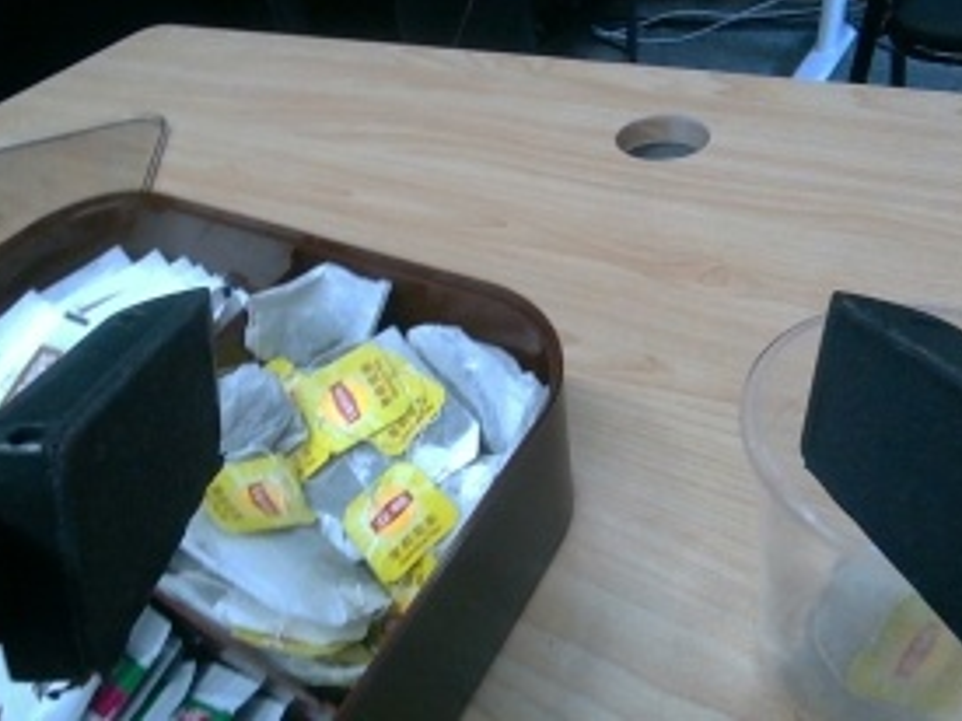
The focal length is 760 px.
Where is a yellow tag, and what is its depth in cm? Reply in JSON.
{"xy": [404, 512], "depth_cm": 21.7}
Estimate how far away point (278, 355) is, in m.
0.28
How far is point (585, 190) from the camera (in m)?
0.39
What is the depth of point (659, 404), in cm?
27.4
